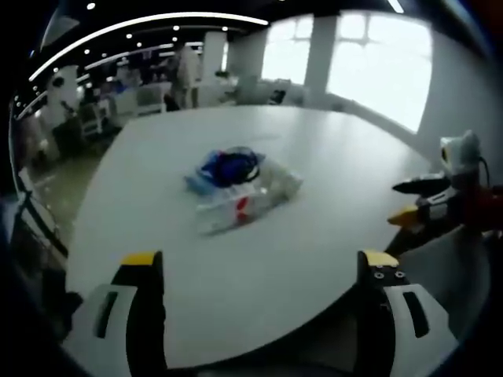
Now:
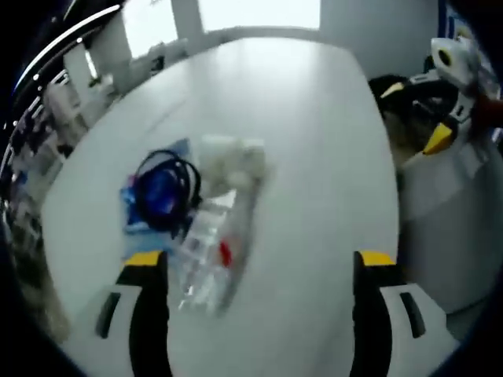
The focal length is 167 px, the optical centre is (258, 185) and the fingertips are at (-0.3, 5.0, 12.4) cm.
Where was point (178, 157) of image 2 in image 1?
[255, 158]
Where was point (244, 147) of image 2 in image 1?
[289, 173]
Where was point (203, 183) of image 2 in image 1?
[258, 178]
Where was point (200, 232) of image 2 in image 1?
[232, 192]
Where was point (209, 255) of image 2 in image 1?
[230, 203]
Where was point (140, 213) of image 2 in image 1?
[214, 168]
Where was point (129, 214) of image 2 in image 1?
[206, 165]
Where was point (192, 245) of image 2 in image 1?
[224, 195]
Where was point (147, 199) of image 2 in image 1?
[223, 165]
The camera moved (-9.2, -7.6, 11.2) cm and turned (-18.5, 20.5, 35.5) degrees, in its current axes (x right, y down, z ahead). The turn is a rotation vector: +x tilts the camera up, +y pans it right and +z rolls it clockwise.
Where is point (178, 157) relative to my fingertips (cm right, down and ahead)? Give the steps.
Match in image 1: (255, 158)
Lens distortion: too large to triangulate
Estimated depth ≈ 20.5 cm
Right of the camera ≈ -10.8 cm
Down from the camera ≈ -3.7 cm
From the fingertips = (right, down, depth) − fingertips = (-10.8, -3.7, 20.5) − (-0.3, 5.0, 12.4) = (-10.5, -8.7, 8.1) cm
Is that point where the fingertips would close? no
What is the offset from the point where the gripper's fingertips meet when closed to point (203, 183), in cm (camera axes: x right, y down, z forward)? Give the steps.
Match in image 1: (258, 178)
Lens distortion: small
Corrected for the turn = (258, 178) rotated by (18.5, -20.5, -35.5) degrees = (174, 143)
Disparity in y = 143 − 183 = -40 px
Pixels from centre = 143 − 185 = -42 px
Depth = (focal length × move down − pixels from centre × move ahead) ÷ disparity = (167 × (-7.6) − (-42) × 11.2) ÷ (-40) = (-1269.2 − (-470.4)) ÷ (-40) = -798.8 ÷ (-40) = 20.0 cm
Right of the camera ≈ -6.8 cm
Down from the camera ≈ -0.2 cm
From the fingertips = (right, down, depth) − fingertips = (-6.8, -0.2, 20.0) − (-0.3, 5.0, 12.4) = (-6.5, -5.2, 7.6) cm
Is that point where the fingertips would close? no
